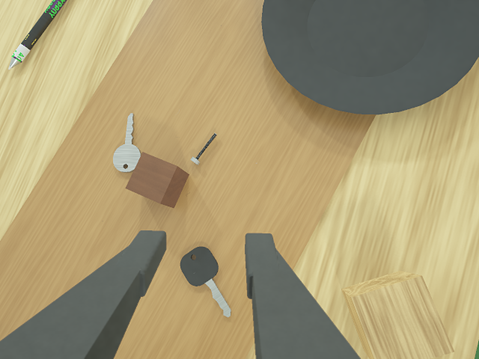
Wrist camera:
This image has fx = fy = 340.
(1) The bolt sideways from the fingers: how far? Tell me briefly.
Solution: 1.4cm to the left to line up with the bolt.
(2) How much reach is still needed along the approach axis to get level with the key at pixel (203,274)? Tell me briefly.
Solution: The key at pixel (203,274): 10.3cm.
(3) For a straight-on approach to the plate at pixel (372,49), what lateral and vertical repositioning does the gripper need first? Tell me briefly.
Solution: 11.2cm to the right and 8.7cm up, then it's aligned.
